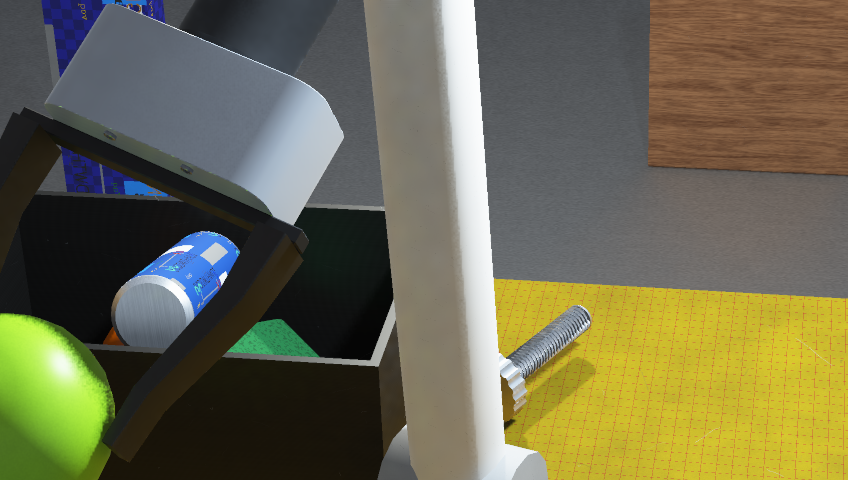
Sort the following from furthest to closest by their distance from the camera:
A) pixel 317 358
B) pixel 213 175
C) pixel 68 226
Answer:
pixel 68 226
pixel 317 358
pixel 213 175

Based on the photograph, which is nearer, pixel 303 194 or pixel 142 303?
pixel 303 194

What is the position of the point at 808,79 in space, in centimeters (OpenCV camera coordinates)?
(65.6, -27.4, 354.9)

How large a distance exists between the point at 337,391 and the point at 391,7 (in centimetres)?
33.9

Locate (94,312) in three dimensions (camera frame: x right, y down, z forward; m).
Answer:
(-0.232, 0.051, 1.467)

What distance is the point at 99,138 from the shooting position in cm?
77.6

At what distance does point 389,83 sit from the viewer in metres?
0.977

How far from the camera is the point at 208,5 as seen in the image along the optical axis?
2.530ft

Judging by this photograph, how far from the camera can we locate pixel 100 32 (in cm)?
77.2

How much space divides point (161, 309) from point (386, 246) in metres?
0.190

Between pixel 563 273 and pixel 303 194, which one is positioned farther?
pixel 563 273

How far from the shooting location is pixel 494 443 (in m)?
1.096

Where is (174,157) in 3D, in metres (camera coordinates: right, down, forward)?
(-0.089, -0.030, 0.746)

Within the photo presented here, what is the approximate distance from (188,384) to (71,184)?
228.9 cm

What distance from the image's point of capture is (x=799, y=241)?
11.226 ft

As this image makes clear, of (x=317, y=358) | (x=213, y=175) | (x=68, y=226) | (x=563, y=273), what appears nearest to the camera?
(x=213, y=175)

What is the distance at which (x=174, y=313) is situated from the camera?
1271 millimetres

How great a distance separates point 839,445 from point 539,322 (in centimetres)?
24.9

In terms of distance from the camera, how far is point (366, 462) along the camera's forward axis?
49.11 inches

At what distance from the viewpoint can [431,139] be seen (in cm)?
98.6

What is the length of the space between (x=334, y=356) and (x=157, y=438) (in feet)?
0.695

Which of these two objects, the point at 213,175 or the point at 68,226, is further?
the point at 68,226

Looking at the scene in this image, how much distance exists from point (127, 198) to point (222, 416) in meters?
0.230
